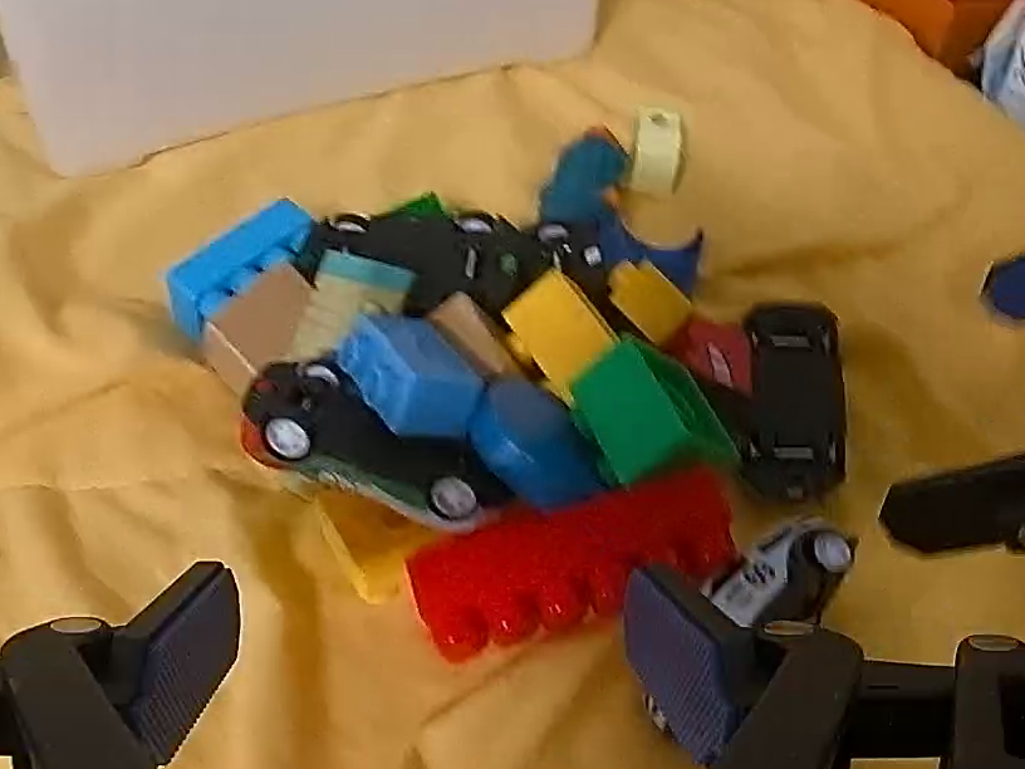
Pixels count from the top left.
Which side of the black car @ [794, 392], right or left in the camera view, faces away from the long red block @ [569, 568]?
Right.
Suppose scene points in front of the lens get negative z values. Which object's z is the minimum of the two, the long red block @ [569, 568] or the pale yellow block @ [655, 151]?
The pale yellow block.
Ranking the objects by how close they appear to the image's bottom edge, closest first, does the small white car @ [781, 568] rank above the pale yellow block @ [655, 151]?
Yes.
